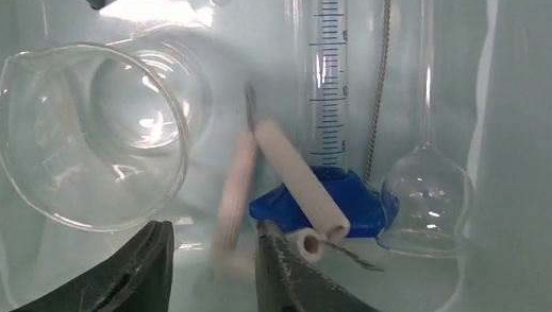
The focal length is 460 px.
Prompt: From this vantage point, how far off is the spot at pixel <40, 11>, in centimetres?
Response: 17.7 centimetres

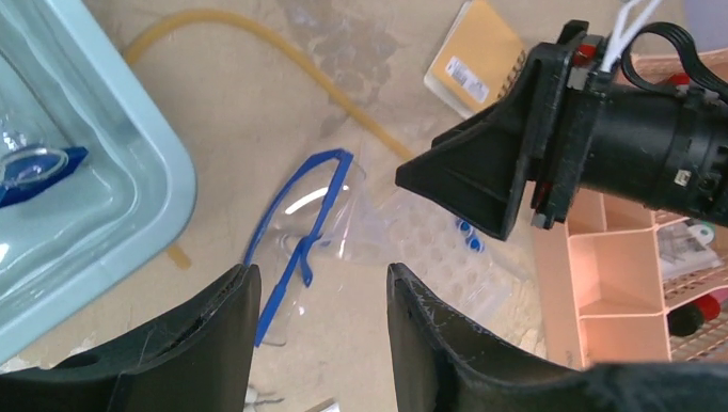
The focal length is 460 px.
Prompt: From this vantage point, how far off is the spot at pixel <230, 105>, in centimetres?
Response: 33.8 centimetres

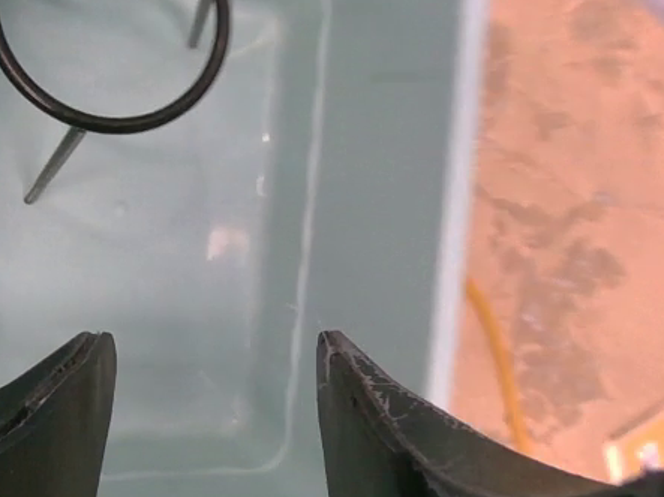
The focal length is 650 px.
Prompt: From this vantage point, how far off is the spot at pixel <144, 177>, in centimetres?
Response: 33.0 centimetres

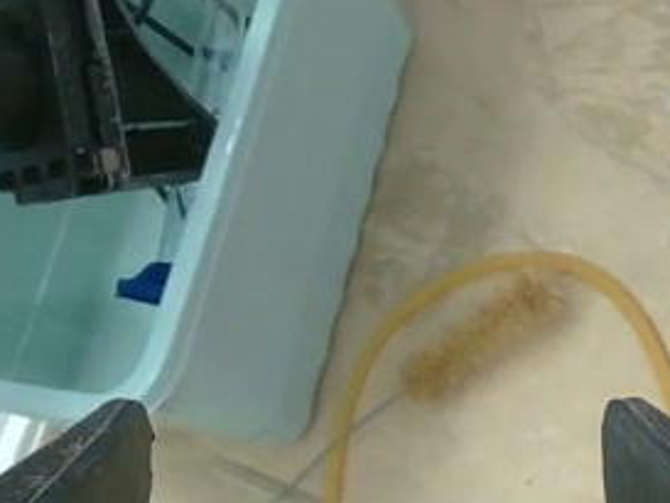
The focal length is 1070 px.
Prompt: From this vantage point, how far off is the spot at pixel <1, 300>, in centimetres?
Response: 58.1 centimetres

